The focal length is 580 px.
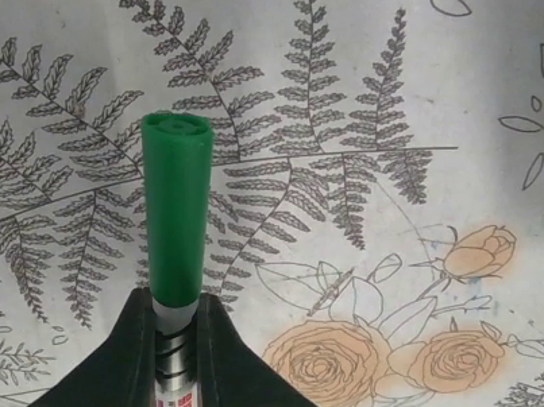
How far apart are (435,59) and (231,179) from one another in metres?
0.054

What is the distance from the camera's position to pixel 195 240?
0.104 m

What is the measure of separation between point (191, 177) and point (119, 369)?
1.30 inches

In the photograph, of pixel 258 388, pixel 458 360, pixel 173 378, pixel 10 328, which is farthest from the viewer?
pixel 458 360

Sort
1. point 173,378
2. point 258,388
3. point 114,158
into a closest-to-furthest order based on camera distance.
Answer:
point 258,388
point 173,378
point 114,158

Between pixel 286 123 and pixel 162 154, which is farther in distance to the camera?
pixel 286 123

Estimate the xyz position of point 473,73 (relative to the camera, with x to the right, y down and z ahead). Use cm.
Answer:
(4.5, -2.9, 14.1)

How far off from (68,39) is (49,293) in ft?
0.234

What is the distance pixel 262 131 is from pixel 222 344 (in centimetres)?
5.7

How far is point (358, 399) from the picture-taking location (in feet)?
0.620

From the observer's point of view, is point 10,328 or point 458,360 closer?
point 10,328

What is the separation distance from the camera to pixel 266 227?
154 millimetres

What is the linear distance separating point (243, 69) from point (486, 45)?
0.054 meters

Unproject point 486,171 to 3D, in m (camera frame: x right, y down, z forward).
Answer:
(0.053, -0.008, 0.154)

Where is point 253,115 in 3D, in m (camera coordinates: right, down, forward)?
(-0.005, -0.021, 0.139)

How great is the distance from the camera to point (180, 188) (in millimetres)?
96

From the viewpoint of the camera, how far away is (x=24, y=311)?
158mm

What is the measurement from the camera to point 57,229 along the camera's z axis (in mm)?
147

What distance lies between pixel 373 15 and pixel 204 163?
5.9 cm

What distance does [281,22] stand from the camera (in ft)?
0.425

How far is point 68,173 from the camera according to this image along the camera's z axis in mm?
140

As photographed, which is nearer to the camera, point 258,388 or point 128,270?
point 258,388

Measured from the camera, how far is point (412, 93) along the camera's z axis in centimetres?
14.1
